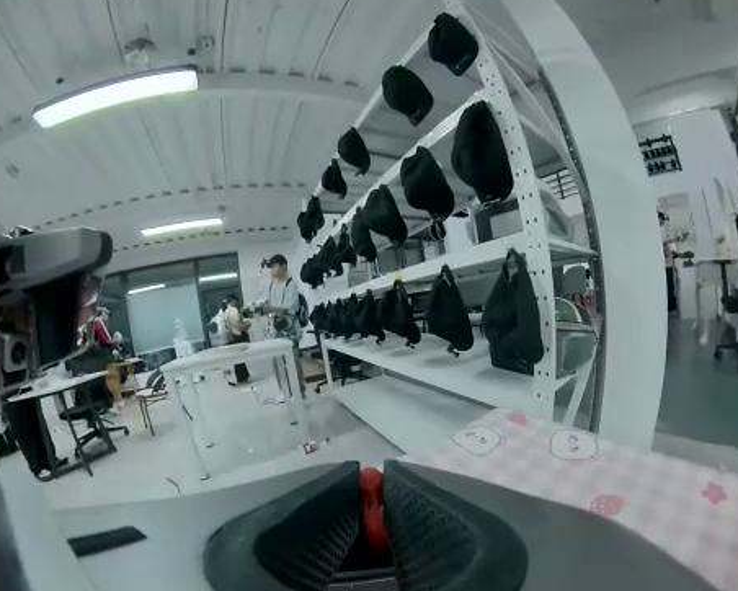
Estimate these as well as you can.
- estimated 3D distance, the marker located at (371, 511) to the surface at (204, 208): 4.3 meters
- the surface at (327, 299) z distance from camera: 1.9 meters
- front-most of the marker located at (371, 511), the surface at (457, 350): The marker located at (371, 511)
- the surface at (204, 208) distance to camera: 3.3 meters
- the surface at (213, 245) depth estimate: 4.6 meters
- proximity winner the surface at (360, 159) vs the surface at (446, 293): The surface at (446, 293)
